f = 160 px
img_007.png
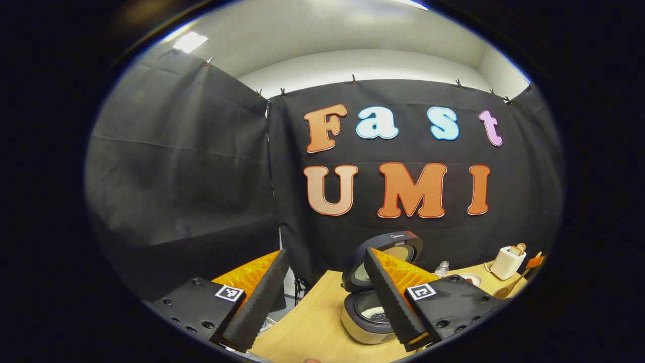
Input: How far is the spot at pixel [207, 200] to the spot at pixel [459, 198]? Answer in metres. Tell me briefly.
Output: 1.205 metres or so.
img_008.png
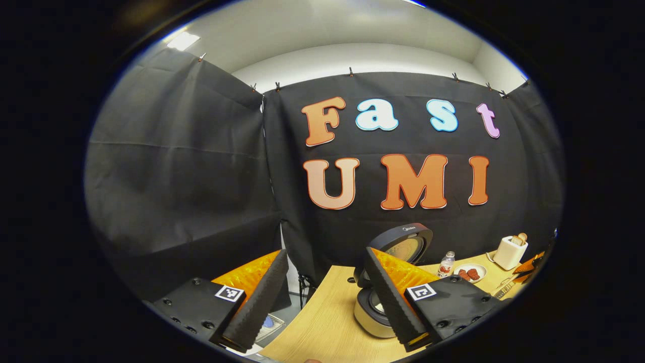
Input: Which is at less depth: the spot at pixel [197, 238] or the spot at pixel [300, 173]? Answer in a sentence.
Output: The spot at pixel [197, 238] is closer to the camera.
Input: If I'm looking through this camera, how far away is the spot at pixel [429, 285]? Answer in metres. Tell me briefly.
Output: Estimated at 0.062 metres.
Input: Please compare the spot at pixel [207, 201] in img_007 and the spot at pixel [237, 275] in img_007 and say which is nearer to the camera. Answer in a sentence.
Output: That's the spot at pixel [237, 275] in img_007.
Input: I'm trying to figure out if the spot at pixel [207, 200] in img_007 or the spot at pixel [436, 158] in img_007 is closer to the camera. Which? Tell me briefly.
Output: Going with the spot at pixel [207, 200] in img_007.
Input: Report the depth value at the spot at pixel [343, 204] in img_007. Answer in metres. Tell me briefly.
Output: Around 0.862 metres.
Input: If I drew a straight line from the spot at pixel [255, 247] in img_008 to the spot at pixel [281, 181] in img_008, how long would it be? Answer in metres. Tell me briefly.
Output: Around 0.478 metres, point to point.
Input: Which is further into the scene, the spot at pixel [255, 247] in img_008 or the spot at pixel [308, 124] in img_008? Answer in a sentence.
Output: The spot at pixel [308, 124] in img_008 is deeper.
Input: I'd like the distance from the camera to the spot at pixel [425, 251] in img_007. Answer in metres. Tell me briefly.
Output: 0.674 metres from the camera.
